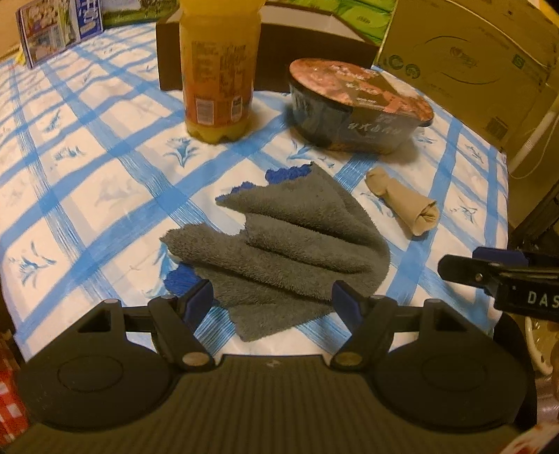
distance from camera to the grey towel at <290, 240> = 0.208 metres.
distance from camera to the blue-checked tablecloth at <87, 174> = 0.244 metres.
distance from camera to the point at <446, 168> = 0.359 metres.
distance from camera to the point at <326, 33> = 0.301 metres.
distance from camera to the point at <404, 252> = 0.255 metres.
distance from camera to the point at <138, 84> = 0.358 metres.
